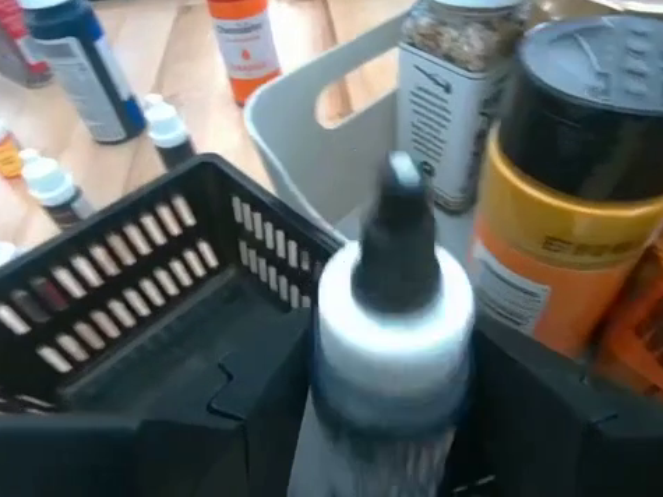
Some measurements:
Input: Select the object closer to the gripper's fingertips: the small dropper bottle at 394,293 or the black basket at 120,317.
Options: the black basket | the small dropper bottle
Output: the small dropper bottle
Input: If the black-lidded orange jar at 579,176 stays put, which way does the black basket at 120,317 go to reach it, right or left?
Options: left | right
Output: right
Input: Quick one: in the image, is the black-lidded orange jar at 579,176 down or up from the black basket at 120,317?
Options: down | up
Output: up
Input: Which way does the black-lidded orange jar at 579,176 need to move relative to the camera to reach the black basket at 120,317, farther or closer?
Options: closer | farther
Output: farther
